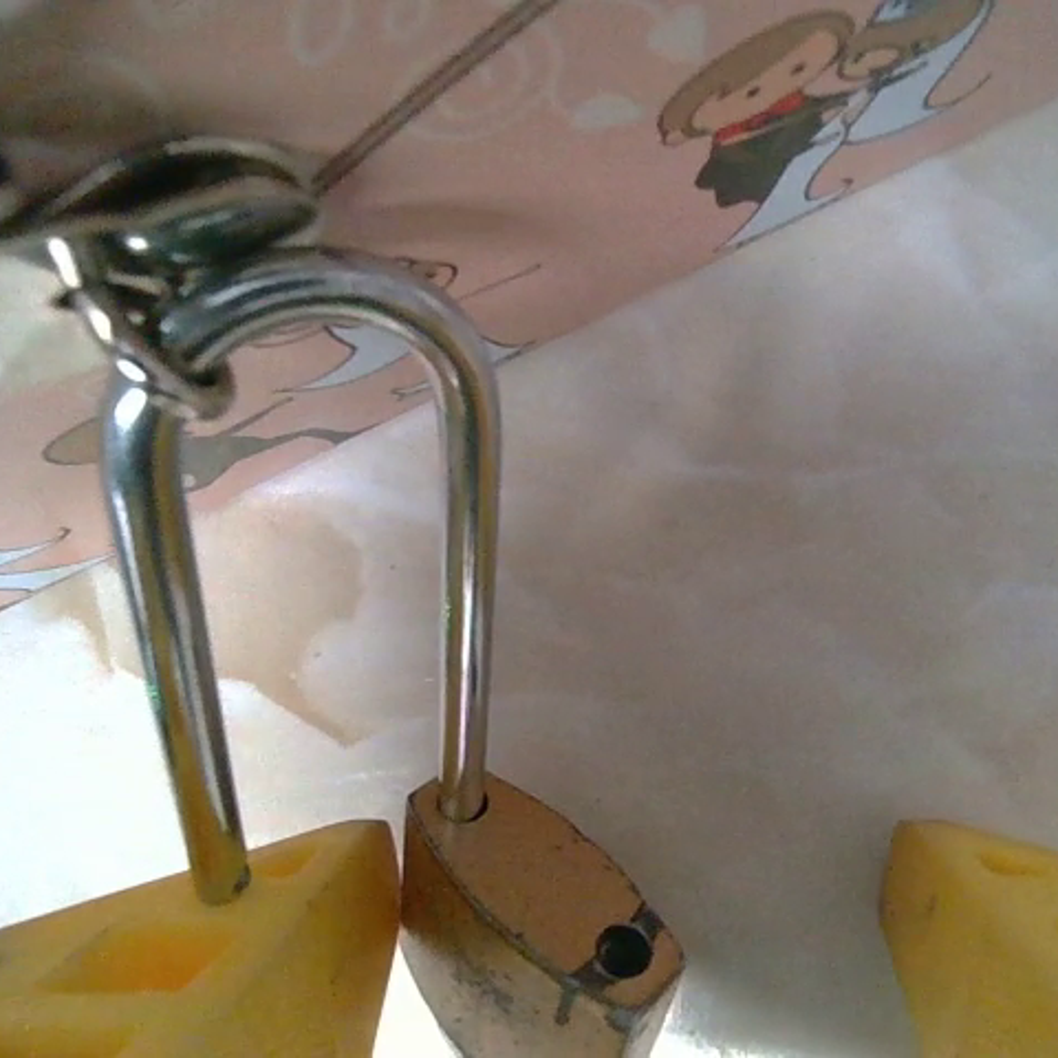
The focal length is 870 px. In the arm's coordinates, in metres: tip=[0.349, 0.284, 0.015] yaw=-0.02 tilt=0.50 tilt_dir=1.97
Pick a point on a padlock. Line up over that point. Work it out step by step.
Padlock: pixel (538, 929)
Where the gripper would land: (652, 865)
Offset right in the picture ≈ -0.007 m
Offset up in the picture ≈ 0.000 m
Picture right, in the arm's axes = (cos(yaw), sin(yaw)) = (cos(-0.02), sin(-0.02)) = (1.000, -0.020)
Picture up, in the arm's axes = (-sin(yaw), cos(yaw)) = (0.020, 1.000)
Move = offset right × picture right + offset up × picture up = -0.007 × (1.000, -0.020) + 0.000 × (0.020, 1.000) = (-0.007, 0.000) m
Target = tip + move = (0.349, 0.284) + (-0.007, 0.000) = (0.342, 0.284) m
Length of the move = √((-0.007)² + 0.000²) = 0.007 m
Already lined up (within 0.02 m)? 0.007 < 0.02, so yes
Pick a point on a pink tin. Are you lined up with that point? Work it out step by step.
Pink tin: pixel (605, 155)
Where the gripper would land: (652, 865)
Offset right in the picture ≈ 0.003 m
Offset up in the picture ≈ 0.063 m
Picture right, in the arm's axes = (cos(yaw), sin(yaw)) = (cos(-0.02), sin(-0.02)) = (1.000, -0.020)
Picture up, in the arm's axes = (-sin(yaw), cos(yaw)) = (0.020, 1.000)
Move = offset right × picture right + offset up × picture up = 0.003 × (1.000, -0.020) + 0.063 × (0.020, 1.000) = (0.004, 0.063) m
Target = tip + move = (0.349, 0.284) + (0.004, 0.063) = (0.353, 0.347) m
Length of the move = √(0.004² + 0.063²) = 0.063 m
Lined up (within 0.02 m)? 0.063 ≥ 0.02, so no
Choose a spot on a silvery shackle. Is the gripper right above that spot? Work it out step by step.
Silvery shackle: pixel (472, 554)
Where the gripper would land: (652, 865)
Offset right in the picture ≈ -0.011 m
Offset up in the picture ≈ 0.034 m
Picture right, in the arm's axes = (cos(yaw), sin(yaw)) = (cos(-0.02), sin(-0.02)) = (1.000, -0.020)
Picture up, in the arm's axes = (-sin(yaw), cos(yaw)) = (0.020, 1.000)
Move = offset right × picture right + offset up × picture up = -0.011 × (1.000, -0.020) + 0.034 × (0.020, 1.000) = (-0.010, 0.034) m
Target = tip + move = (0.349, 0.284) + (-0.010, 0.034) = (0.339, 0.318) m
Length of the move = √((-0.010)² + 0.034²) = 0.035 m
Lined up (within 0.02 m)? 0.035 ≥ 0.02, so no
